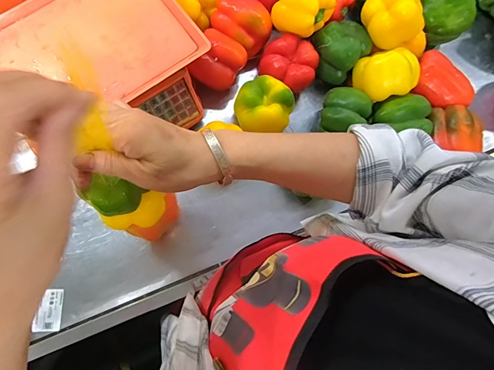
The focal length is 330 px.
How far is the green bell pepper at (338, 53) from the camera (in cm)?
57.7
